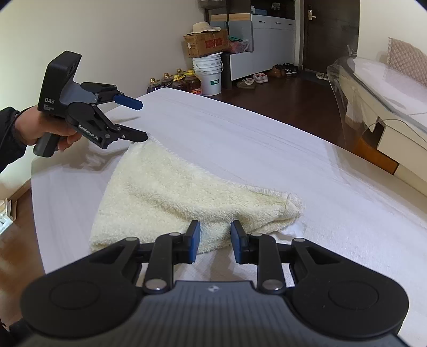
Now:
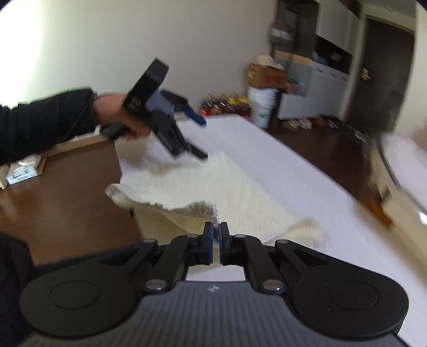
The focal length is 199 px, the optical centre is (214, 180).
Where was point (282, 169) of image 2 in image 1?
[208, 130]
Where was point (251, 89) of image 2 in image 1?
[194, 59]
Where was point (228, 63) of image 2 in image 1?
[163, 41]
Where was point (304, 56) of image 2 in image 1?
[242, 12]
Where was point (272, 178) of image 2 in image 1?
[192, 146]
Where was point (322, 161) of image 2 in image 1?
[287, 110]
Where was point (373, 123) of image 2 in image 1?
[332, 61]
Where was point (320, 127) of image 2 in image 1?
[277, 77]
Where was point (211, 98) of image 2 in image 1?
[155, 82]
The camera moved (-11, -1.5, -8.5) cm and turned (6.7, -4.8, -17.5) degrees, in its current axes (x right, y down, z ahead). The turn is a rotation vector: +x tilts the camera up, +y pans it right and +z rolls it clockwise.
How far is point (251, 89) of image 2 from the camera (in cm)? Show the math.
Same point in image 1: (194, 59)
Lens distortion: too large to triangulate
Depth by eye ≈ 194.1 cm
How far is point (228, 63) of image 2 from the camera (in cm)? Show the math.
Same point in image 1: (163, 41)
Lens distortion: too large to triangulate
Depth by eye ≈ 179.4 cm
